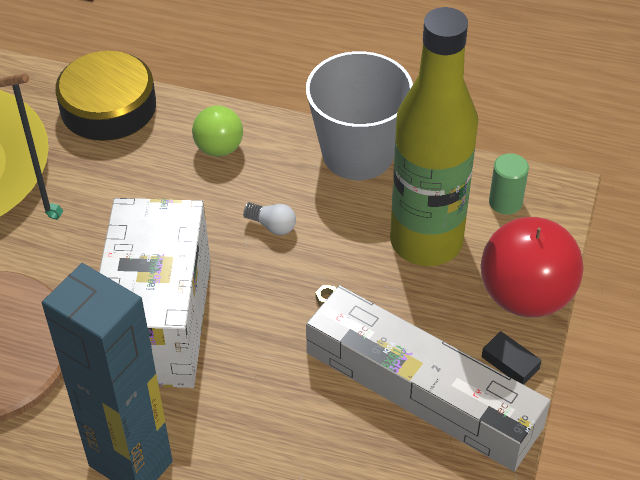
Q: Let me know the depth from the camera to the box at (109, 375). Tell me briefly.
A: Roughly 79.1 cm from the viewpoint.
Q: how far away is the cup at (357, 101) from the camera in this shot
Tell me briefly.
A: Close to 111.8 cm.
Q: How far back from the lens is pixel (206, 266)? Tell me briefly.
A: Depth: 102.1 cm.
